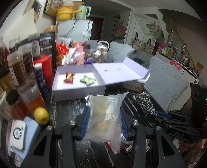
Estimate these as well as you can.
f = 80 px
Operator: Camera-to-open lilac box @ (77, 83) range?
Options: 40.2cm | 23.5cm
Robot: 40.2cm
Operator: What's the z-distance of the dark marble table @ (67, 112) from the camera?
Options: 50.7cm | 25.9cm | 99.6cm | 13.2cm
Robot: 25.9cm
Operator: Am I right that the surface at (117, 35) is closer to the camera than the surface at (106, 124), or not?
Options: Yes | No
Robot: No
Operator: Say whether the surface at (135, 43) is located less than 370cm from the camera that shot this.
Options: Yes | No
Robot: Yes
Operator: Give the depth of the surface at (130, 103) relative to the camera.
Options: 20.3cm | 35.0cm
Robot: 35.0cm
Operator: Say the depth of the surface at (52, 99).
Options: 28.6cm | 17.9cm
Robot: 28.6cm
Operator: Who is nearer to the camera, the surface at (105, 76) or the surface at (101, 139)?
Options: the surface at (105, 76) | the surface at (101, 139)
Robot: the surface at (101, 139)
